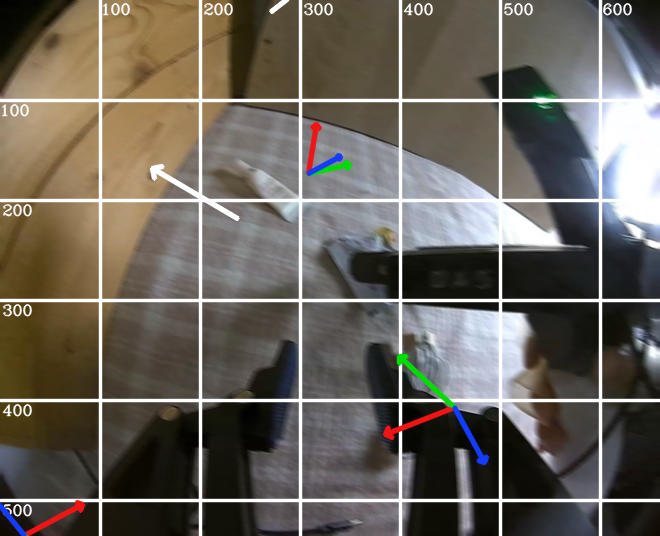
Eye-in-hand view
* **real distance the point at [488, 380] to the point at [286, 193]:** 9.0 inches.
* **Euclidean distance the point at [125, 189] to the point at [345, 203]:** 6.5 inches.
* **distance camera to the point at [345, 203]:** 7.9 inches.
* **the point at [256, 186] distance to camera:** 7.0 inches.
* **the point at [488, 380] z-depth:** 7.0 inches.
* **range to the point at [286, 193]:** 7.2 inches.
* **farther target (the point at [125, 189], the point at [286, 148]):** The point at [286, 148].
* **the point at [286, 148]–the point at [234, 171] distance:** 2.2 inches.
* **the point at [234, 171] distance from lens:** 7.1 inches.
